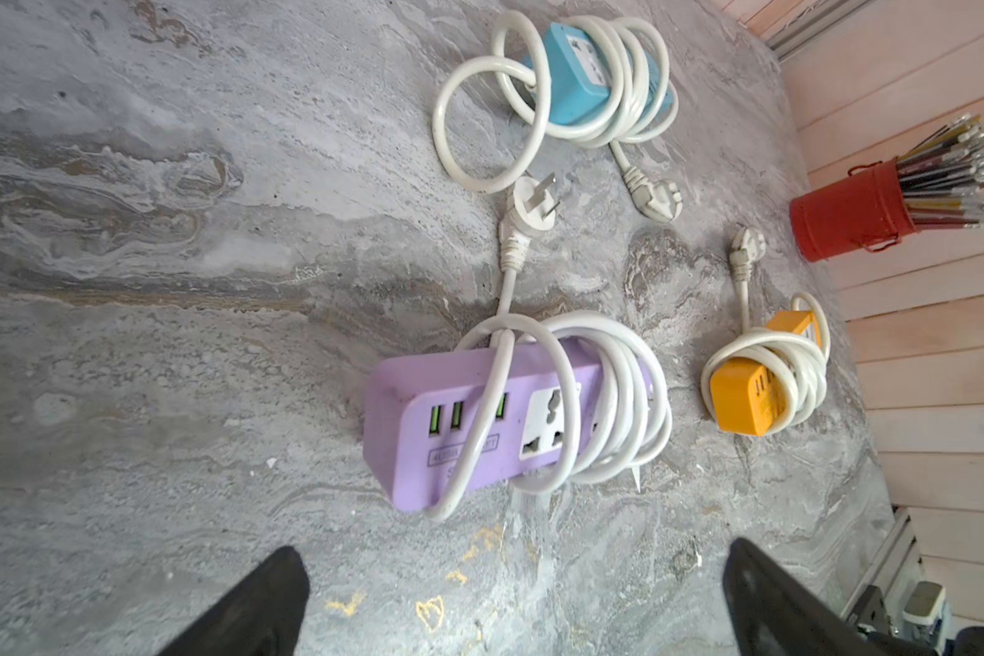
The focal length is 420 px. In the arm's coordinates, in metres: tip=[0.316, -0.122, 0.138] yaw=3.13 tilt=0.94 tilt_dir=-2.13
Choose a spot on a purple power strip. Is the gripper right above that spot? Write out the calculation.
Purple power strip: pixel (417, 439)
Where the gripper would land: (356, 511)
Gap right in the image ≈ 0.004 m
Gap up in the image ≈ 0.027 m
Image right, in the arm's axes = (cos(yaw), sin(yaw)) = (cos(3.13), sin(3.13)) = (-1.000, 0.012)
Image up, in the arm's axes = (-sin(yaw), cos(yaw)) = (-0.012, -1.000)
Move = gap right × image right + gap up × image up = 0.004 × (-1.000, 0.012) + 0.027 × (-0.012, -1.000) = (-0.004, -0.027) m
Target = tip + move = (0.316, -0.122) + (-0.004, -0.027) = (0.312, -0.149) m
Length of the move = √((-0.004)² + (-0.027)²) = 0.027 m
Lined up (within 0.02 m)? 0.027 ≥ 0.02, so no
